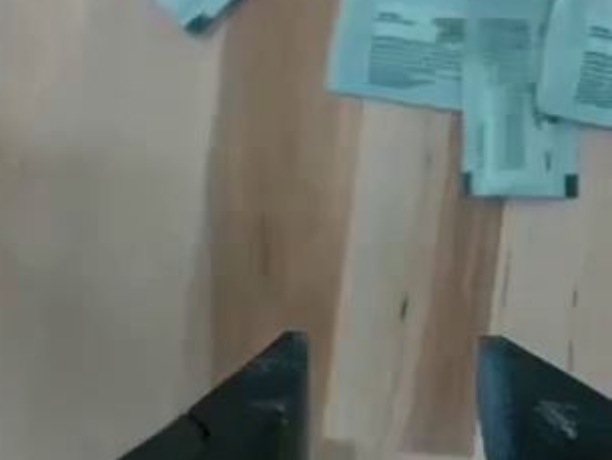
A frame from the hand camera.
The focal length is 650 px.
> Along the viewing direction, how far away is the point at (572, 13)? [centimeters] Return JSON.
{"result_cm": 18.3}
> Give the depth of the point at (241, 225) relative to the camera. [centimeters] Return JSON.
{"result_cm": 19.1}
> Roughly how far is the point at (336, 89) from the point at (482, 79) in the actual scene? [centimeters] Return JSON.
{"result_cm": 4.2}
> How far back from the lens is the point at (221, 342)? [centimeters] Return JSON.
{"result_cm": 18.8}
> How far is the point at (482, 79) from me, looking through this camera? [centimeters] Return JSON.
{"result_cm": 18.6}
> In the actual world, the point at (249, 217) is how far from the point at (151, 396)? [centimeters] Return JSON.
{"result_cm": 5.9}
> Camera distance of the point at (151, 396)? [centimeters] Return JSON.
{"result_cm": 18.9}
